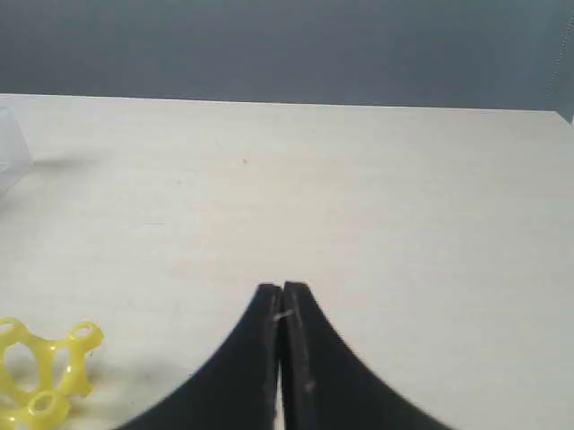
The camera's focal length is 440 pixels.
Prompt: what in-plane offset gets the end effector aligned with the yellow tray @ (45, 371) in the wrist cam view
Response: In the wrist camera view, aligning the jaws with the yellow tray @ (45, 371) takes a move of 0.152 m to the left and 0.133 m down.

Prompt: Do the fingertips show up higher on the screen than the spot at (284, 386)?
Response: Yes.

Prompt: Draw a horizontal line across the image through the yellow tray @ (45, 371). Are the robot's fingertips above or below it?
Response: In the image, the robot's fingertips are above the yellow tray @ (45, 371).

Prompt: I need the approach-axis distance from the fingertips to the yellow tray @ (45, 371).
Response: For the fingertips to be even with the yellow tray @ (45, 371), the arm must advance 0.129 m.

